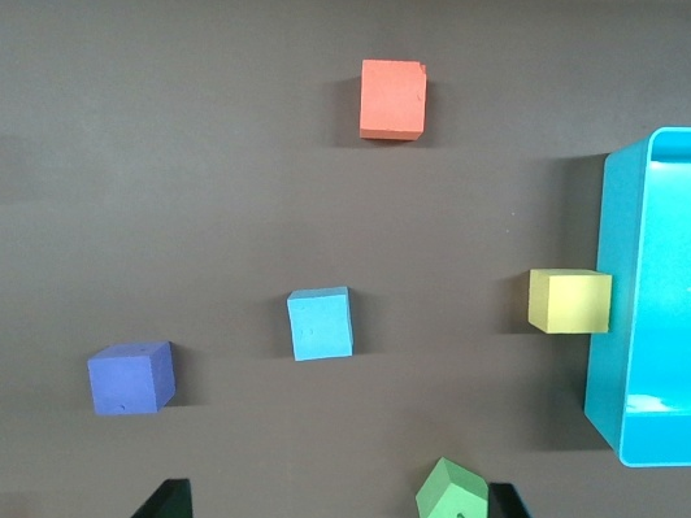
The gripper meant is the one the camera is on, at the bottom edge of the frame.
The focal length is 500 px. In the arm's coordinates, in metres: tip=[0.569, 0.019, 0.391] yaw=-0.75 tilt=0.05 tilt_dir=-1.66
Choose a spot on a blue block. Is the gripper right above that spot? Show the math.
Blue block: pixel (321, 322)
Spot straight below the gripper: (352, 309)
Offset right in the image: about -0.030 m
Offset up in the image: about -0.003 m
Image right, in the arm's axes = (cos(yaw), sin(yaw)) = (cos(-0.75), sin(-0.75)) = (0.732, -0.682)
Image up, in the arm's axes = (-sin(yaw), cos(yaw)) = (0.682, 0.732)
Move = offset right * image right + offset up * image up = -0.030 * (0.732, -0.682) + (-0.003) * (0.682, 0.732) = (-0.024, 0.018) m
Target = tip + move = (0.569, 0.019) + (-0.024, 0.018) = (0.545, 0.037) m
Distance to move = sqrt((-0.024)^2 + 0.018^2) = 0.030 m
Lined up (within 0.02 m)? 0.030 >= 0.02, so no
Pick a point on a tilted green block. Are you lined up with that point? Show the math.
Tilted green block: pixel (453, 503)
Spot straight below the gripper: (352, 309)
Offset right in the image: about 0.104 m
Offset up in the image: about -0.204 m
Image right, in the arm's axes = (cos(yaw), sin(yaw)) = (cos(-0.75), sin(-0.75)) = (0.732, -0.682)
Image up, in the arm's axes = (-sin(yaw), cos(yaw)) = (0.682, 0.732)
Move = offset right * image right + offset up * image up = 0.104 * (0.732, -0.682) + (-0.204) * (0.682, 0.732) = (-0.063, -0.220) m
Target = tip + move = (0.569, 0.019) + (-0.063, -0.220) = (0.506, -0.201) m
Distance to move = sqrt((-0.063)^2 + (-0.220)^2) = 0.229 m
Lined up (within 0.02 m)? 0.229 >= 0.02, so no
